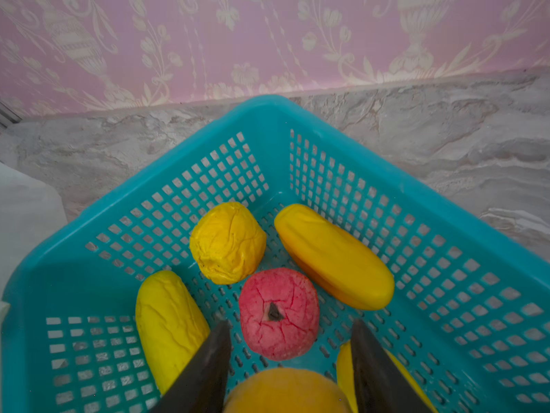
The yellow round fruit @ x=228, y=242 is at a depth of 21.4 cm.
The range from the camera to the red fruit @ x=277, y=313 is 18.0 cm.
Pixel x=394, y=20 lies at roughly 32.7 cm from the camera.
Depth-wise, of pixel x=279, y=332 and pixel x=238, y=240, the nearer is pixel x=279, y=332.
The camera sees the teal basket @ x=271, y=103 at a depth of 23.8 cm.
Measured in 3D, the distance from the red fruit @ x=277, y=313 to the yellow round fruit @ x=228, y=242 is 7.3 cm.
Pixel x=453, y=356 sits 18.4 cm from the camera.
